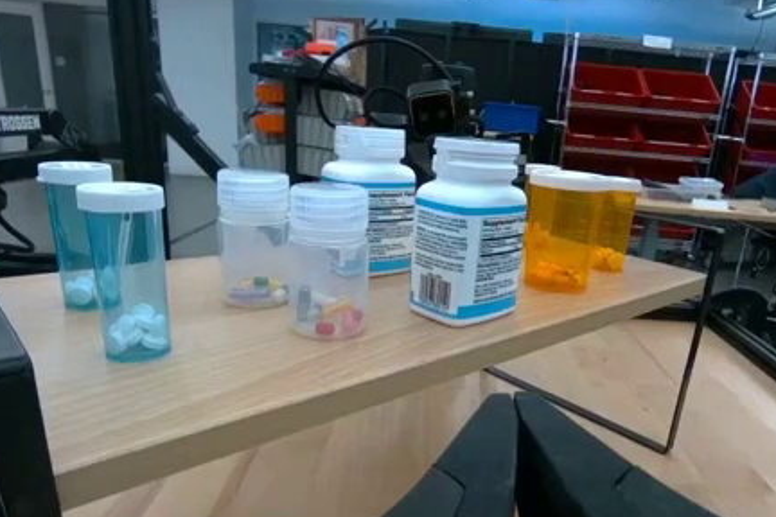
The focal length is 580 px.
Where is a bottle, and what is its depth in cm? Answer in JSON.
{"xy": [469, 205], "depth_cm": 24.8}
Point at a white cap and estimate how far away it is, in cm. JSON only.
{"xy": [101, 196], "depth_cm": 18.7}
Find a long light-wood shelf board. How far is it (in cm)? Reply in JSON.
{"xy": [248, 383], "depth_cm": 19.5}
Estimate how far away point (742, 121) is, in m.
4.297
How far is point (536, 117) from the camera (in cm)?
415.1
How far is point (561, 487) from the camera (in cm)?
7.1
